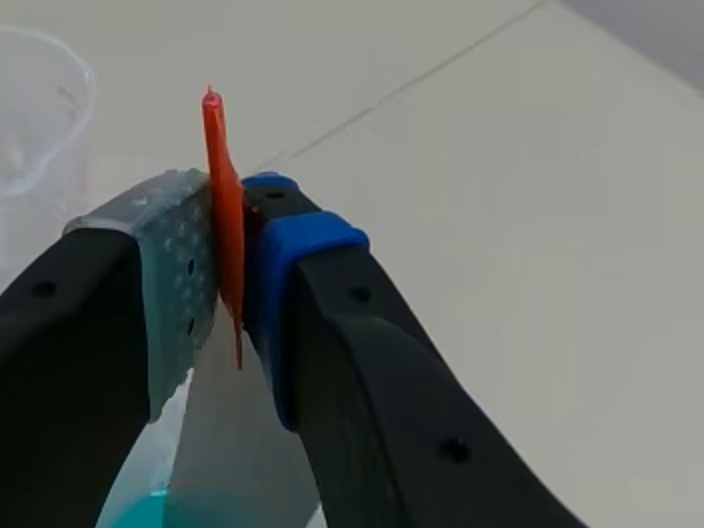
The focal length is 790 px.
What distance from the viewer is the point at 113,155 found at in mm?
388

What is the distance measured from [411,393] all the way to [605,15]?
673 millimetres

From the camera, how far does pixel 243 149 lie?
0.408 meters

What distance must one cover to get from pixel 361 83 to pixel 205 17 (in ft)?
0.342

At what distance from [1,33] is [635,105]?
0.369 metres

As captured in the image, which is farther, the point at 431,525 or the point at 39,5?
the point at 39,5

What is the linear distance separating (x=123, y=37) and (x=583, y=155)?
0.274 metres

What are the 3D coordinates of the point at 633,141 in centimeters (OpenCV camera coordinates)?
(16.6, -7.4, 47.0)

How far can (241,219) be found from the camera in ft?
0.384

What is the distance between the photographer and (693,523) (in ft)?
1.130

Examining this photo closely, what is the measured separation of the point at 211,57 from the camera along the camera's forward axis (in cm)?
44.2

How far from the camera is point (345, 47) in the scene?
469 millimetres

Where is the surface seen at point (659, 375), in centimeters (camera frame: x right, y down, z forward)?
(14.3, 5.1, 38.3)

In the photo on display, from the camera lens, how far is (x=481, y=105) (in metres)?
0.463

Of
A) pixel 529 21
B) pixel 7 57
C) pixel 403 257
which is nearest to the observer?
pixel 7 57

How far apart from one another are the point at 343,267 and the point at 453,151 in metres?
0.348

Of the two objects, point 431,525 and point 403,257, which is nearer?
point 431,525

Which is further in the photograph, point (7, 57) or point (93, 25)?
point (93, 25)

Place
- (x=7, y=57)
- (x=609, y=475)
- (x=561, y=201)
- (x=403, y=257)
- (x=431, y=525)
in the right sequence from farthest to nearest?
(x=561, y=201), (x=403, y=257), (x=609, y=475), (x=7, y=57), (x=431, y=525)

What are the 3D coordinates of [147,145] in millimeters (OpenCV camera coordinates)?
(-106, -62, 397)

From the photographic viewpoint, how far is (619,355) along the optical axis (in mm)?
384

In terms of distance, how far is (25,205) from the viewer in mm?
268

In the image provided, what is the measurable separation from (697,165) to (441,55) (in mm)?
164
